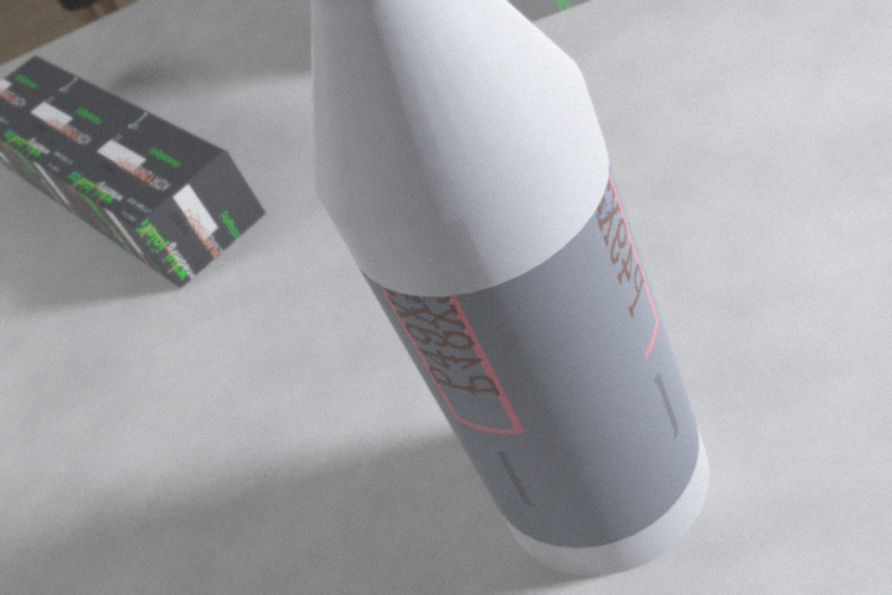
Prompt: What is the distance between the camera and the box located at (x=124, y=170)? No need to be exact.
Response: 18 in

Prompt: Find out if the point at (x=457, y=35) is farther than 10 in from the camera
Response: No

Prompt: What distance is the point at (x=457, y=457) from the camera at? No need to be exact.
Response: 14 in

